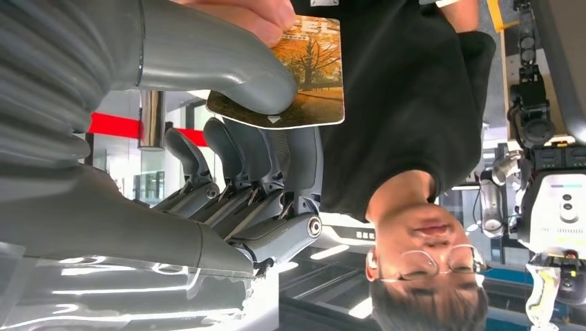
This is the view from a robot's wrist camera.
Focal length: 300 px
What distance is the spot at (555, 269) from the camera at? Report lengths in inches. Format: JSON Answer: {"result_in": 47.3}
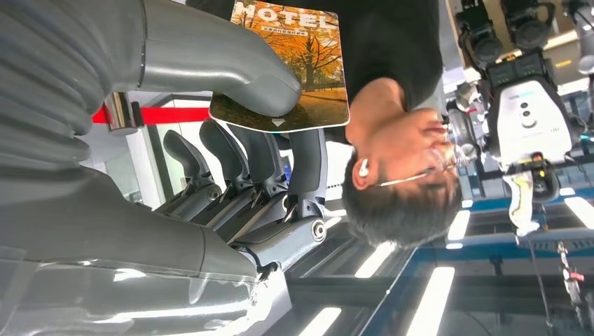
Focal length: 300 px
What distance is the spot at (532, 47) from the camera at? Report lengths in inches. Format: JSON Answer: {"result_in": 50.8}
